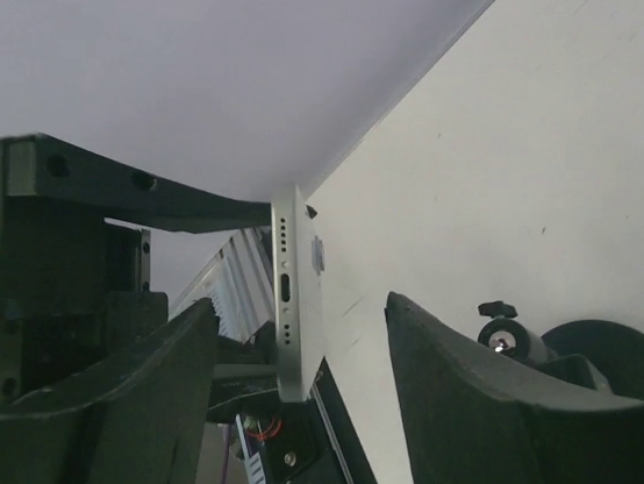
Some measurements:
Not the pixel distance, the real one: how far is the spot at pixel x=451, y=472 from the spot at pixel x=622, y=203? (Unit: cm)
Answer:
Approximately 39 cm.
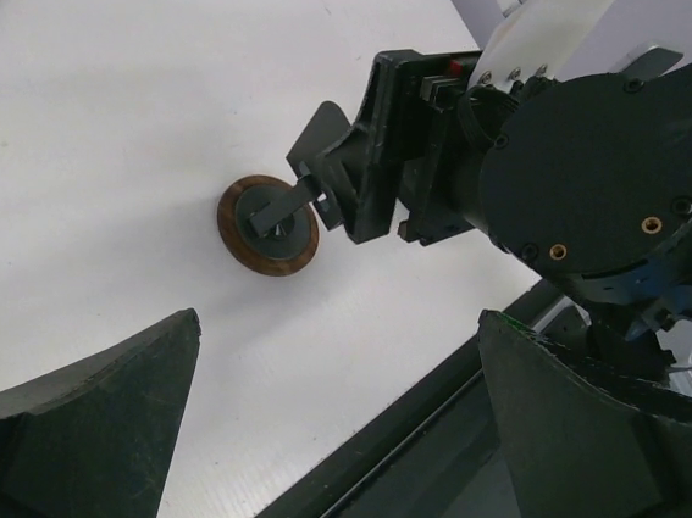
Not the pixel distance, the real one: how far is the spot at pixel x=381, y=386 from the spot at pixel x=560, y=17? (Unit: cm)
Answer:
Approximately 31 cm.
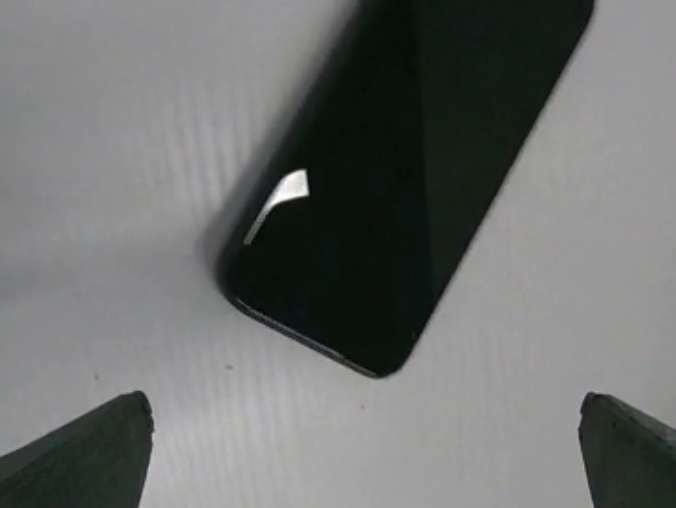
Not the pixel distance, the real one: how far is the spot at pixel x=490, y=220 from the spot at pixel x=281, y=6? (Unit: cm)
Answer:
Approximately 10 cm.
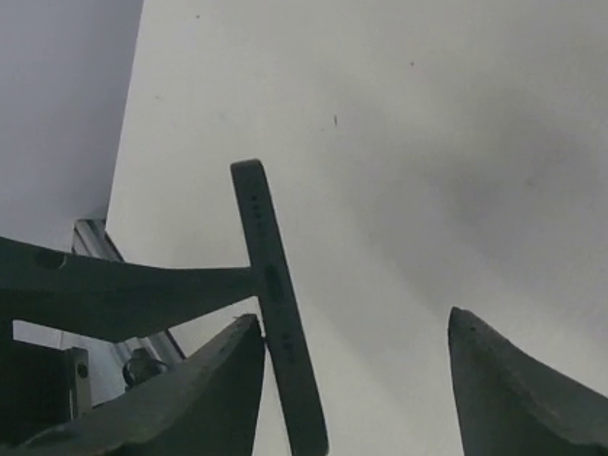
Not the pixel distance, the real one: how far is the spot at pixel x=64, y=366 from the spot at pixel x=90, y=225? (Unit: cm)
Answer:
Approximately 52 cm.
